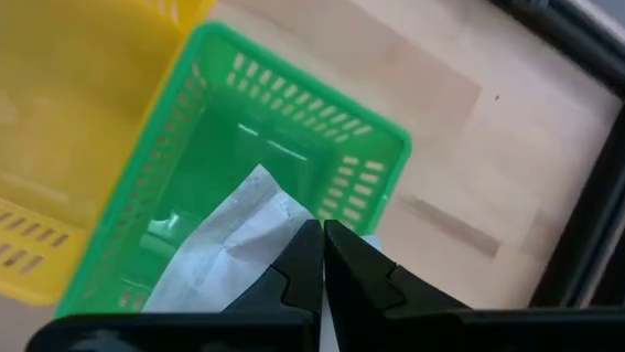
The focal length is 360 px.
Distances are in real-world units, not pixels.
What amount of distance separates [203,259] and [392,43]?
0.188 metres

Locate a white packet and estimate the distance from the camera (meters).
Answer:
(234, 241), 0.109 meters

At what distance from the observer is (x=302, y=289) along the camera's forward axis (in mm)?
64

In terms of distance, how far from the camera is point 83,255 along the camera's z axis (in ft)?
0.457

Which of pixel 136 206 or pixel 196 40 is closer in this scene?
pixel 196 40

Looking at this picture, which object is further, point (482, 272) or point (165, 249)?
point (482, 272)

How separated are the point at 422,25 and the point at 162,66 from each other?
165 millimetres

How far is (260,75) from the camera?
0.171m

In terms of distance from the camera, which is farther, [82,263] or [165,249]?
[165,249]

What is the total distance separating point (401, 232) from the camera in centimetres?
24.5

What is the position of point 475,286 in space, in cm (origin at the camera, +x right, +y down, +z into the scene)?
(11.9, 8.0, 26.5)

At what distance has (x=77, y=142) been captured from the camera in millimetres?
186

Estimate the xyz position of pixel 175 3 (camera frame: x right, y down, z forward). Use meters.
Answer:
(-0.066, -0.083, 0.171)

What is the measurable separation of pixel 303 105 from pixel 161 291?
0.115 meters

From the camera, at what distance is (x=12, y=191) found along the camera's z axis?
0.179 m

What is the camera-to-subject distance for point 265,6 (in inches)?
8.27

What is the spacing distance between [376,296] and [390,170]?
12.1 cm

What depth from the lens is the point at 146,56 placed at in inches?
7.54
